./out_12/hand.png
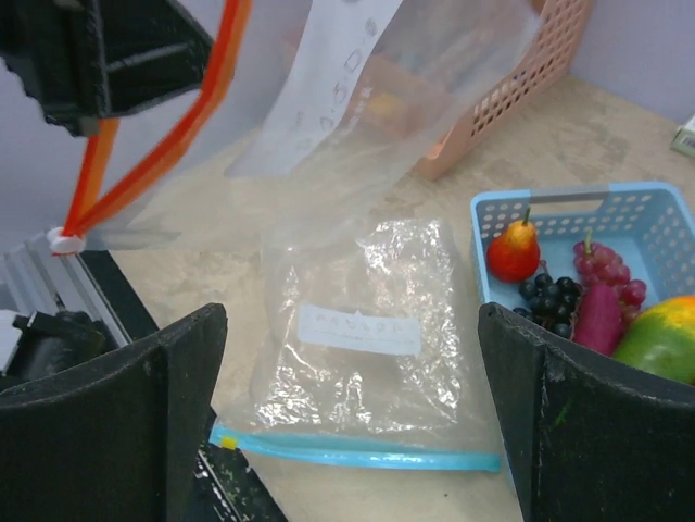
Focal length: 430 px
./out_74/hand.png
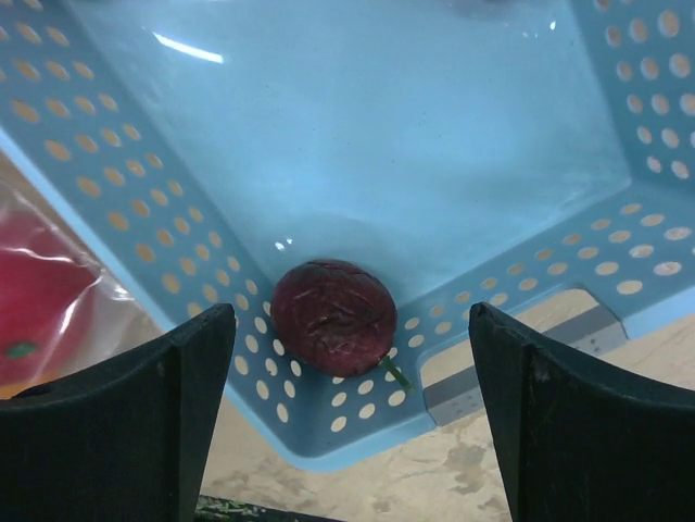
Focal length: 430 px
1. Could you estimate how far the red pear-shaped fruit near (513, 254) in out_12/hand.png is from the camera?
The depth of the red pear-shaped fruit near (513, 254) in out_12/hand.png is 44.5 cm.
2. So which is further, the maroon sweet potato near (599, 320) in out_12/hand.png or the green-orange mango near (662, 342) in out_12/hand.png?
Of the maroon sweet potato near (599, 320) in out_12/hand.png and the green-orange mango near (662, 342) in out_12/hand.png, the one sitting further away is the maroon sweet potato.
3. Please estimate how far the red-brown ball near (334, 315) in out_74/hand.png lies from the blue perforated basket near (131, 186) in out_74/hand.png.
The direct distance between the red-brown ball near (334, 315) in out_74/hand.png and the blue perforated basket near (131, 186) in out_74/hand.png works out to 9.7 cm.
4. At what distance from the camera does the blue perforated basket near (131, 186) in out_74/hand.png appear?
Looking through the camera, the blue perforated basket near (131, 186) in out_74/hand.png is about 17.0 cm away.
